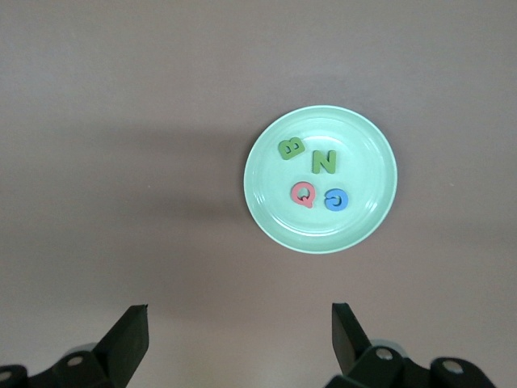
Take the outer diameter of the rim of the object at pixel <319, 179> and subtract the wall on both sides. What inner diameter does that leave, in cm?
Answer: 18.7
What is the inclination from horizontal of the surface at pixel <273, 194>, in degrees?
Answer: 11
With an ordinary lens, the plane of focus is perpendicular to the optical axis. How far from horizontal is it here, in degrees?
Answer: 15
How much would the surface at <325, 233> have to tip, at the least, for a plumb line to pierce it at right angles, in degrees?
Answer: 23
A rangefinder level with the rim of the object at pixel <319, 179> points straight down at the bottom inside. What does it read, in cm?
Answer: 1.9
